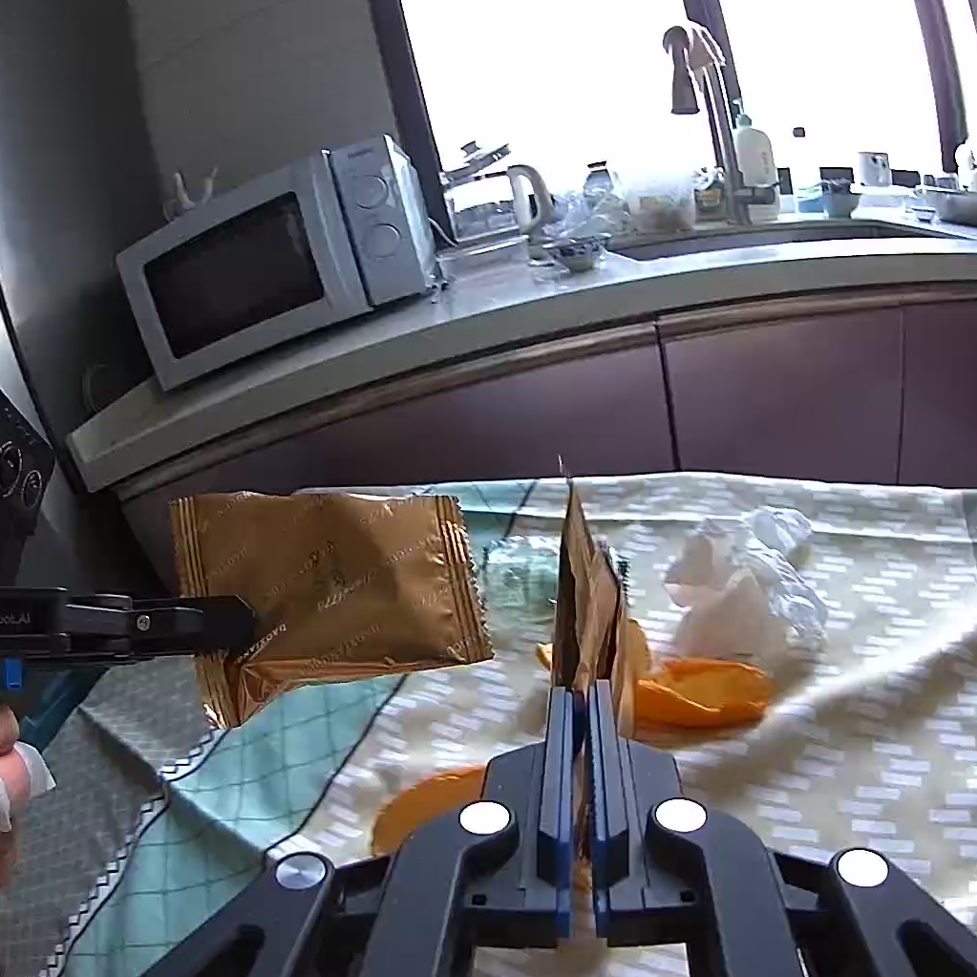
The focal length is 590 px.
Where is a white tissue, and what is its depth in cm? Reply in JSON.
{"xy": [736, 582], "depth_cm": 24.1}
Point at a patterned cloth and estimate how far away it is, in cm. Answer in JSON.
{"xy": [964, 728], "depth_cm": 18.5}
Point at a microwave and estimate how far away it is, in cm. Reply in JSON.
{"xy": [322, 241], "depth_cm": 63.9}
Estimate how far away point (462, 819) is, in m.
0.08
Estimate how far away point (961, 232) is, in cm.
79.7
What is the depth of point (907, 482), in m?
0.77
